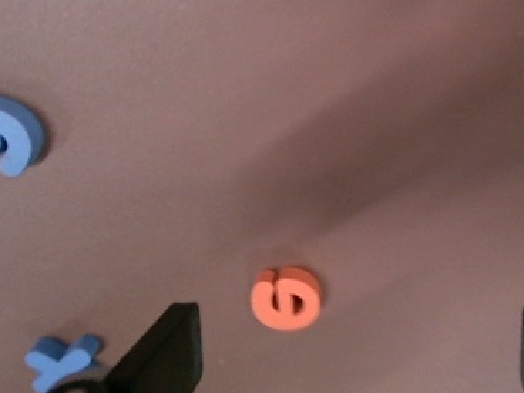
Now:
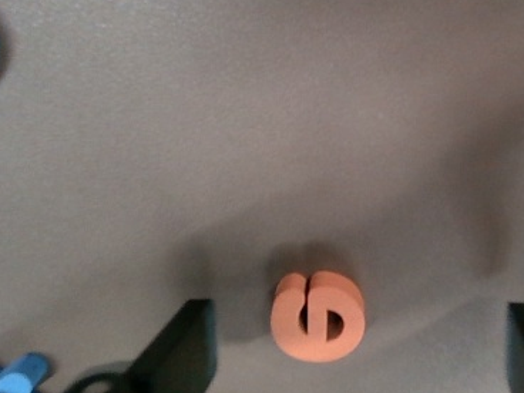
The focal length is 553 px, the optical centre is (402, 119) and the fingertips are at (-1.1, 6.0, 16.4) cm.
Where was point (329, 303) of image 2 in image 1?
[292, 290]
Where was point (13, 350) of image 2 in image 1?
[75, 333]
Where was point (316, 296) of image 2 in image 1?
[282, 285]
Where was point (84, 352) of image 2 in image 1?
[124, 333]
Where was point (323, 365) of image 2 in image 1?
[293, 332]
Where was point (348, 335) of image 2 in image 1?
[308, 311]
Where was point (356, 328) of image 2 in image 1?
[314, 305]
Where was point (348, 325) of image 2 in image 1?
[307, 304]
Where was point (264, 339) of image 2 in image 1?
[250, 315]
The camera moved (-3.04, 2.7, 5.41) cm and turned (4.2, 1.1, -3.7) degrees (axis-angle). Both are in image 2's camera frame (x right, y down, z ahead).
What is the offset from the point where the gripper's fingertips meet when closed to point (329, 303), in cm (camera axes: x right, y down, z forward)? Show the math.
Match in image 1: (292, 290)
Lens distortion: small
Corrected for the turn = (292, 290) rotated by (-4.2, -1.1, 3.7) degrees = (265, 328)
Disparity in x = 265 - 329 = -64 px
Pixels from centre = 265 - 402 = -137 px
Depth = (focal length * move right - pixels from centre * move ahead) / disparity = (553 * (-3.04) - (-137) * 5.41) / (-64) = (-1681.12 - (-741.17)) / (-64) = -939.95 / (-64) = 14.7 cm
Right of the camera = (x - centre x) * depth / focal length = (329 - 402) * 14.7 / 553 = -1.9 cm
Down from the camera = (y - centre y) * depth / focal length = (303 - 119) * 14.7 / 553 = 4.9 cm
From the fingertips = (right, down, depth) - fingertips = (-1.9, 4.9, 14.7) - (-1.1, 6.0, 16.4) = (-0.8, -1.1, -1.7) cm
Between the fingers? maybe
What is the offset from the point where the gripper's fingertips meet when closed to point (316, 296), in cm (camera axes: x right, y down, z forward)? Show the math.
Match in image 1: (282, 285)
Lens distortion: small
Corrected for the turn = (282, 285) rotated by (-4.2, -1.1, 3.7) degrees = (256, 322)
Disparity in x = 256 - 316 = -60 px
Pixels from centre = 256 - 402 = -146 px
Depth = (focal length * move right - pixels from centre * move ahead) / disparity = (553 * (-3.04) - (-146) * 5.41) / (-60) = (-1681.12 - (-789.86)) / (-60) = -891.26 / (-60) = 14.9 cm
Right of the camera = (x - centre x) * depth / focal length = (316 - 402) * 14.9 / 553 = -2.3 cm
Down from the camera = (y - centre y) * depth / focal length = (296 - 119) * 14.9 / 553 = 4.8 cm
From the fingertips = (right, down, depth) - fingertips = (-2.3, 4.8, 14.9) - (-1.1, 6.0, 16.4) = (-1.2, -1.2, -1.5) cm
Between the fingers? maybe
